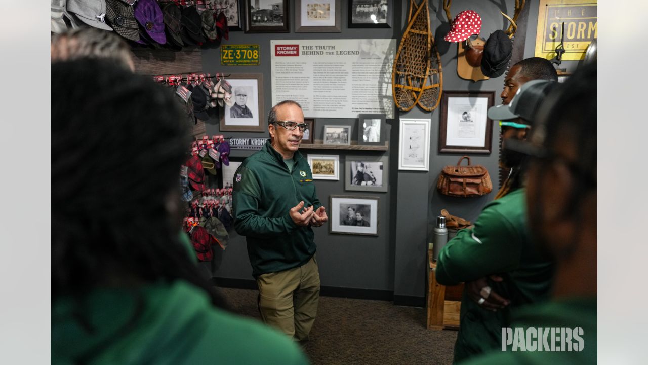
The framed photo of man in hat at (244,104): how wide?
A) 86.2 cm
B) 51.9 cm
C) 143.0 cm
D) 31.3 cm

D)

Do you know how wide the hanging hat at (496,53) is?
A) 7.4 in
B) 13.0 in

A)

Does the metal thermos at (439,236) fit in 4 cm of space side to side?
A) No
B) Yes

A)

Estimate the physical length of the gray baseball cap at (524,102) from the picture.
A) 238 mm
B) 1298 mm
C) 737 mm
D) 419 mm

A)

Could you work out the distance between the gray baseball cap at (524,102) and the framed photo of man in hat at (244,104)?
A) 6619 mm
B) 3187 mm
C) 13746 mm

B)

